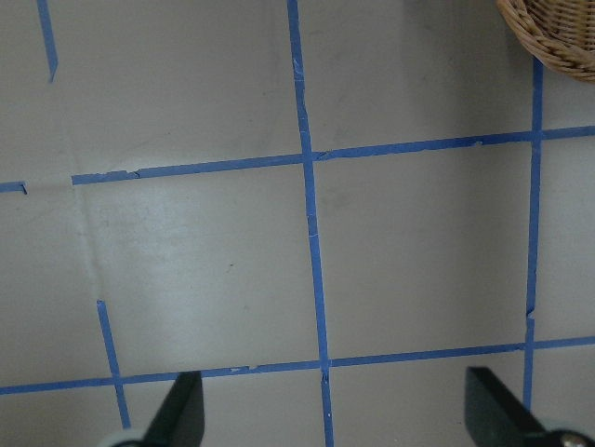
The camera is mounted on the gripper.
Input: Find the distance between the point at (126, 421) and the camera. (in centimeters) Digits only.
Output: 52.1
Input: i need the depth for the point at (208, 173)
(in centimeters) Digits only.
Output: 45.1
Input: Depth to the point at (365, 33), please. (in centimeters) Digits only.
Output: 41.9
Input: Order the point at (22, 397) and the point at (522, 154) by distance to the camera: which is closest?
Output: point at (522, 154)
Input: Tell me how far into the scene the point at (371, 63) sits, measured from the camera. (in centimeters) Digits only.
Output: 42.6
Input: distance from camera to the point at (119, 422) (centimeters)? Digits only.
Output: 52.1
